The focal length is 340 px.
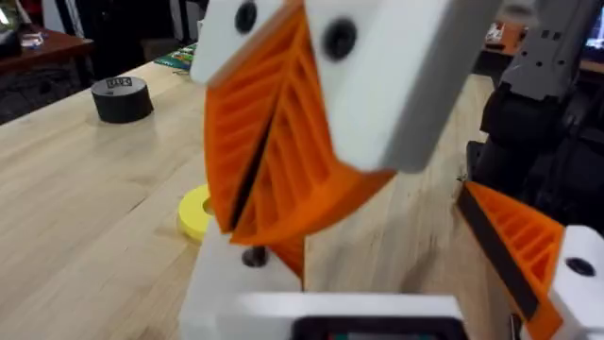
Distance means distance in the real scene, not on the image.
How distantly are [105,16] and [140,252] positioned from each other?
6.464 ft

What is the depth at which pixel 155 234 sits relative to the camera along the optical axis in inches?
14.69

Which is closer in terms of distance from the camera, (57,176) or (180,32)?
(57,176)

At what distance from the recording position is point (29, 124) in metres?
0.547

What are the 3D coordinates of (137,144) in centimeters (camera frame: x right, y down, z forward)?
(-24.5, -4.5, 51.9)

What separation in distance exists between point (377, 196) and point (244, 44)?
35.1 cm

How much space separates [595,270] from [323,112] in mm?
160

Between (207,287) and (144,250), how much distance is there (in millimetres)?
277

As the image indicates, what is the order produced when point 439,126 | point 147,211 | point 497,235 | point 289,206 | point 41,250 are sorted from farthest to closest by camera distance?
point 147,211, point 41,250, point 497,235, point 289,206, point 439,126

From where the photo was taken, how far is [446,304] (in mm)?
84

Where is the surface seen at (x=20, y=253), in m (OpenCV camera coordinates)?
(-0.278, 0.080, 0.343)

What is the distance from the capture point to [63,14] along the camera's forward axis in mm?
2315

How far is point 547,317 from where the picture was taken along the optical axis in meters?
0.132

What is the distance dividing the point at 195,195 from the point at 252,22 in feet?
1.003

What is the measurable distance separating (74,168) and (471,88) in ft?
2.630

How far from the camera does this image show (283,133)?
0.420ft

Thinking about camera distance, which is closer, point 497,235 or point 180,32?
point 497,235

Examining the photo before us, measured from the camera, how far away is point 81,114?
58.3 cm

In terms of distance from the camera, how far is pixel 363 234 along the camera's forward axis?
1.289ft

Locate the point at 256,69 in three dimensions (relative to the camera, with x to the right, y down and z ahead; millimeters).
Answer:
(-17, -41, 134)

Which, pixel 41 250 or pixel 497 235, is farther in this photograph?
pixel 41 250

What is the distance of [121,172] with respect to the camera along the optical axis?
18.11 inches

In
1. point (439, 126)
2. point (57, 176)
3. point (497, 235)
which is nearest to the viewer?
point (439, 126)
